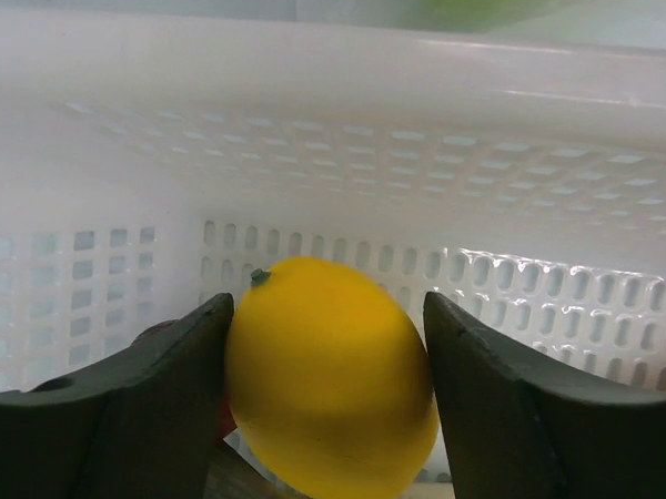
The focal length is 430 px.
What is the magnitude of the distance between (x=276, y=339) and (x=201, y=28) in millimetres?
75

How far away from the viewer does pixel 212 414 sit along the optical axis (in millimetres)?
117

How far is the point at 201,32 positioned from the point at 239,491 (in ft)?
0.485

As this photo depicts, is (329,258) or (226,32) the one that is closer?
(226,32)

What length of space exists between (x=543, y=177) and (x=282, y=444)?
3.76 inches

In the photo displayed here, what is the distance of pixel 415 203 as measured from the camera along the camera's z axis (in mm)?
145

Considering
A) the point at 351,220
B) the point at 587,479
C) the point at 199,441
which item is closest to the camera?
the point at 587,479

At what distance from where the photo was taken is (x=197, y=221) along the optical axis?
18.1cm

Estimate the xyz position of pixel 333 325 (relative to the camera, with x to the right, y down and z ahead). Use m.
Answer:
(0.000, 0.020, 0.115)

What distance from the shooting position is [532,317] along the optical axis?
169 mm

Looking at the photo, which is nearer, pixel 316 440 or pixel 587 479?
pixel 587 479

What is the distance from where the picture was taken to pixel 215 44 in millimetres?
73

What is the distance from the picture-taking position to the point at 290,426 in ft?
0.372

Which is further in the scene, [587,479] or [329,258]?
[329,258]

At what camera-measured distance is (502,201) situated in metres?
0.126

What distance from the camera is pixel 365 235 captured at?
6.81 inches

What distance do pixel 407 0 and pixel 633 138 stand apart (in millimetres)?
118

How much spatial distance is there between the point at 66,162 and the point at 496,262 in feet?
0.494

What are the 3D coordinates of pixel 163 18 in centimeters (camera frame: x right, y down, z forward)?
(-2.9, -4.0, 7.3)

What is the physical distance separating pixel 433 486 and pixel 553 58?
163 millimetres

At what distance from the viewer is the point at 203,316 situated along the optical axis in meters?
0.119

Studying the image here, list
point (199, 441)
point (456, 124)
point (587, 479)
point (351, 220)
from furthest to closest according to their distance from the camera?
point (351, 220) > point (199, 441) > point (456, 124) > point (587, 479)

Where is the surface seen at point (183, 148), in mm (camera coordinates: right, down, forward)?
(-41, -28, 116)
